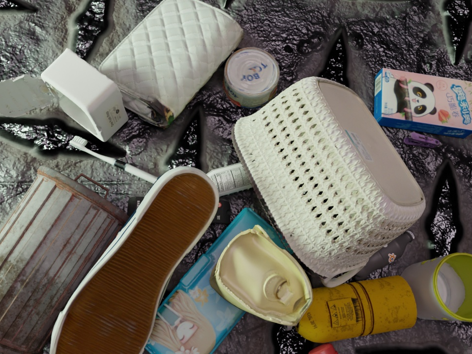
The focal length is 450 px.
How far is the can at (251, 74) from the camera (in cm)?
69.5
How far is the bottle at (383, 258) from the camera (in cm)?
63.8
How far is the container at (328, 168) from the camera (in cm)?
57.1
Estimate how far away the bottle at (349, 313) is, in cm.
59.3
